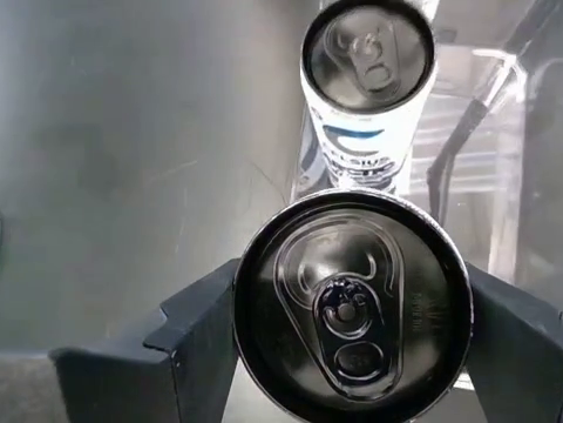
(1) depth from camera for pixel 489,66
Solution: Around 300 mm
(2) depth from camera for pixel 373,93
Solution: Around 150 mm
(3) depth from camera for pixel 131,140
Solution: Around 351 mm
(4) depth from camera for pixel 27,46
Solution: Around 392 mm
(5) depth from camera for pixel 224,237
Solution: Around 317 mm
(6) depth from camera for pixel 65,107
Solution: Around 371 mm
